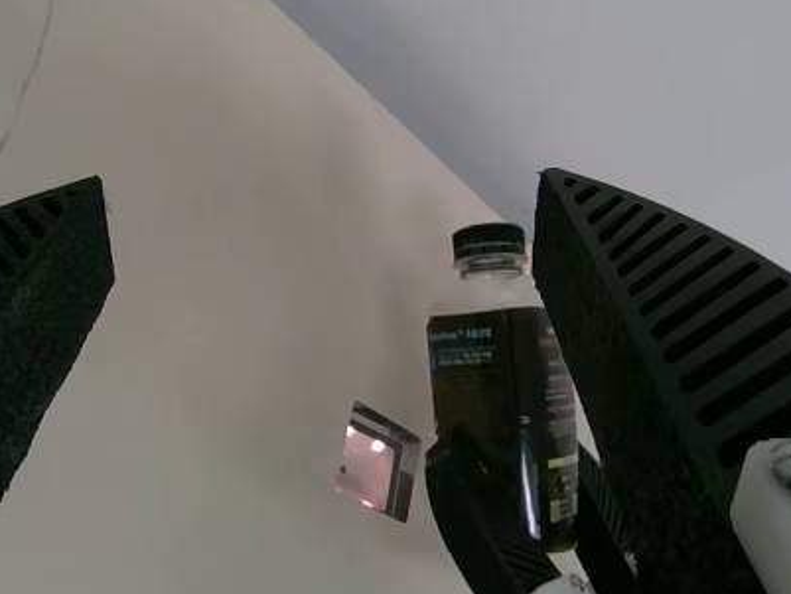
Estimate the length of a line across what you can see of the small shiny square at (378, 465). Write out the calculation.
Real size ≈ 5.2 cm
Opposite edges: (370, 507), (388, 418)
Apparent size = √((388 − 370)² + (507 − 418)²) = 91 px
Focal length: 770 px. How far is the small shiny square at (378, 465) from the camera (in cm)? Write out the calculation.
Distance from the camera = focal length × real size / apparent size = 770 × 5.2 / 91 = 44.0 cm
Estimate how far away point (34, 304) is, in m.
0.101
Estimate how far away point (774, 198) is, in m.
0.598
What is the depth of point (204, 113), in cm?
43.2
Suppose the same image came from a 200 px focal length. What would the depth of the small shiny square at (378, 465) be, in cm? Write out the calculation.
Distance from the camera = focal length × real size / apparent size = 200 × 5.2 / 91 = 11.4 cm
